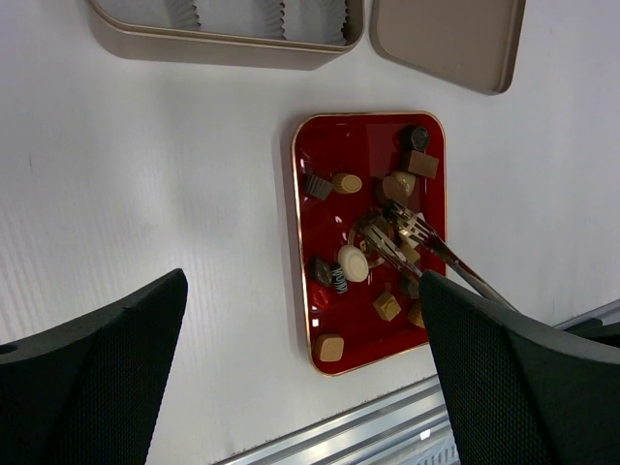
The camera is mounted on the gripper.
Query: The surface at (593, 415) nearer to the lens than the surface at (310, 122)?
A: No
B: Yes
Result: B
Query: What is the distance between the camera and the surface at (47, 279)?
A: 40 cm
B: 90 cm
C: 60 cm
D: 26 cm
Result: D
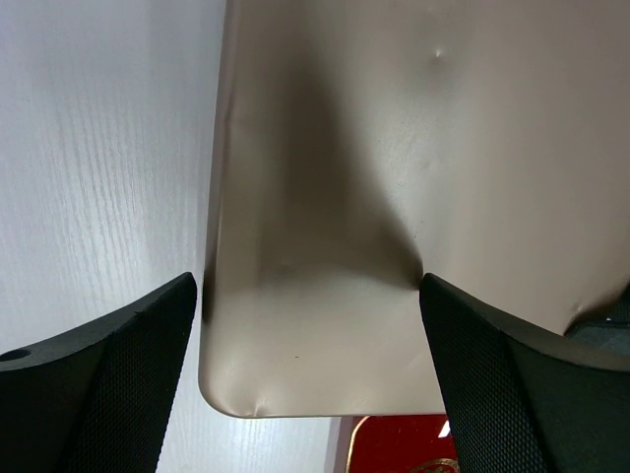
Query: The surface at (334, 260) nearer to the lens than the surface at (345, 415)?
A: No
B: Yes
Result: B
Query: What is the distance between the camera and the surface at (452, 144)?
A: 13 cm
B: 6 cm
Result: A
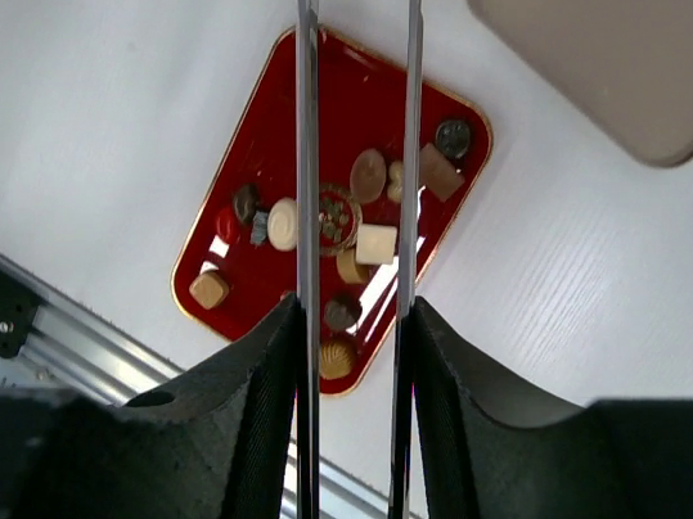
Query: The surface at (25, 165) nearer to the lens than the surface at (610, 319)?
A: Yes
B: No
Result: B
Query: What is the distance between the camera and the surface at (661, 246)?
A: 10 cm
B: 33 cm
C: 18 cm
Result: B
